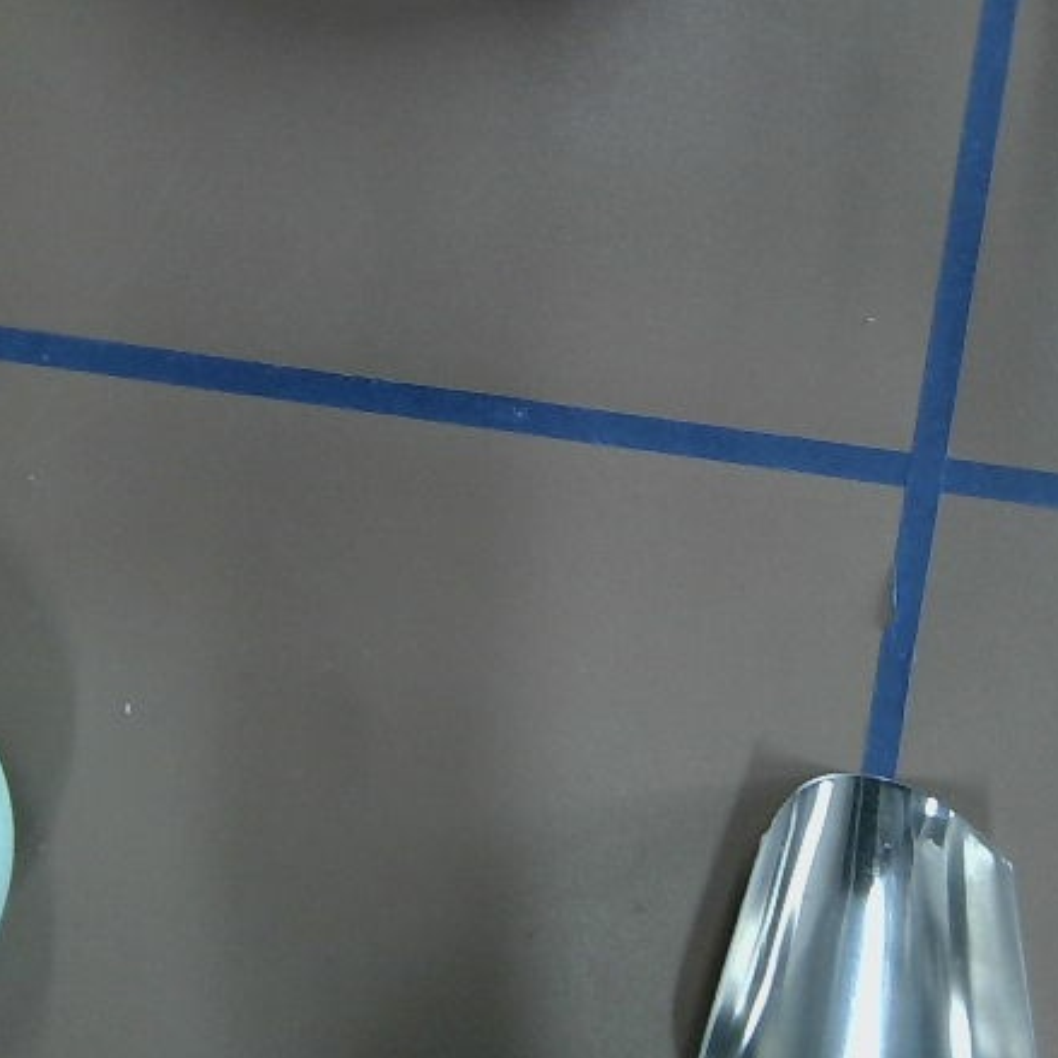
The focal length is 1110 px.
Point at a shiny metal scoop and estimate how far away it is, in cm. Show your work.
Pixel: (873, 957)
Opposite edges: (738, 925), (1018, 925)
Span in the image = 1018 - 738 = 280 px
Actual span: about 7.9 cm
Depth = focal length * actual span / span in the image = 1110 * 7.9 / 280 = 31.3 cm
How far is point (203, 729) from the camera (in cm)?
32.8
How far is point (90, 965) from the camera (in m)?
0.330
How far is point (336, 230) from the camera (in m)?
0.323
